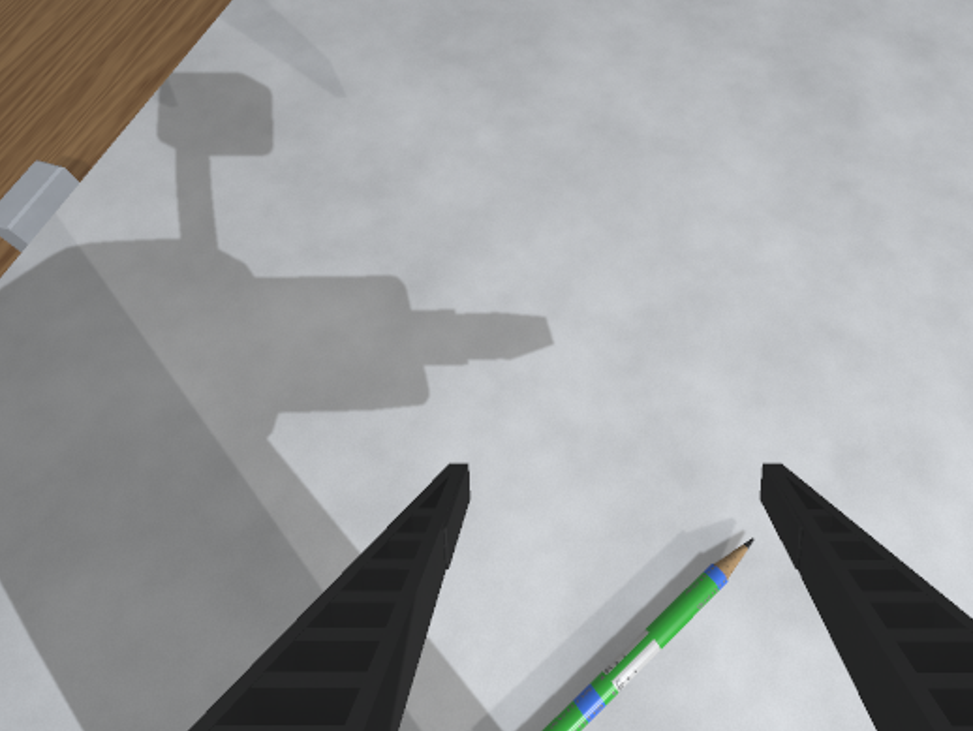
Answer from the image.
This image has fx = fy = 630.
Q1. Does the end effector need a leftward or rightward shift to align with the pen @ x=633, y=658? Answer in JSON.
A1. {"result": "right"}

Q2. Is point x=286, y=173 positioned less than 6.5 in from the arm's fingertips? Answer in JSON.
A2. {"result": false}

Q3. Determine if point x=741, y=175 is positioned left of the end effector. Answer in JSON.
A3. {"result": false}

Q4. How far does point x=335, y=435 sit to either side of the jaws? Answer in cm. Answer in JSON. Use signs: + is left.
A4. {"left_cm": 12.3}

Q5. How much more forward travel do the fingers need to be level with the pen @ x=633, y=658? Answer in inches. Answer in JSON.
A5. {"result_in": 1.9}

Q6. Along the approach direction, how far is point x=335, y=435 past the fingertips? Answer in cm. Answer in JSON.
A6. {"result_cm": 11.2}

